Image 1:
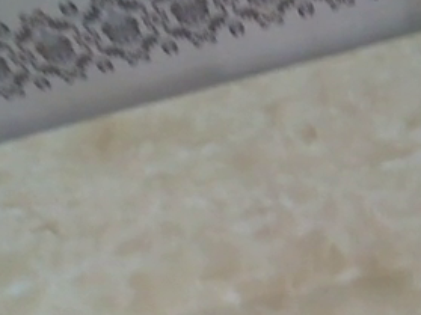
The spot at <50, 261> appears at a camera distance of 48cm.
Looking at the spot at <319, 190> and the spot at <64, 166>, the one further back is the spot at <64, 166>.
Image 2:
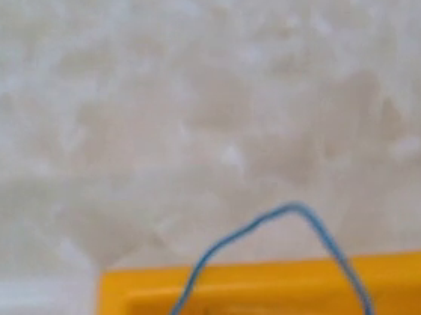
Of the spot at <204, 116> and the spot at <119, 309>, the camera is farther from the spot at <204, 116>.
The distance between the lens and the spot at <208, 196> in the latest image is 28cm.
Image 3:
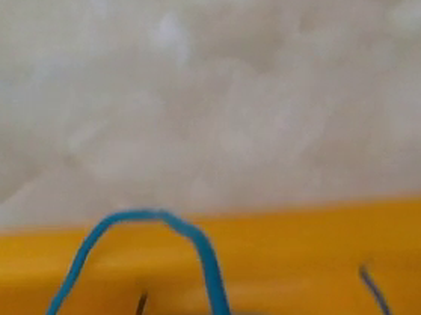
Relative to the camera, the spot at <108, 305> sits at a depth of 16cm.
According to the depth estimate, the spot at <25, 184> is 21cm from the camera.
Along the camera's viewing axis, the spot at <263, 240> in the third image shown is 11cm out.
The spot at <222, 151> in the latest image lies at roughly 19cm from the camera.
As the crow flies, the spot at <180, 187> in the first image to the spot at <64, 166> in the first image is 12cm.
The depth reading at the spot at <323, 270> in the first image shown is 39cm.
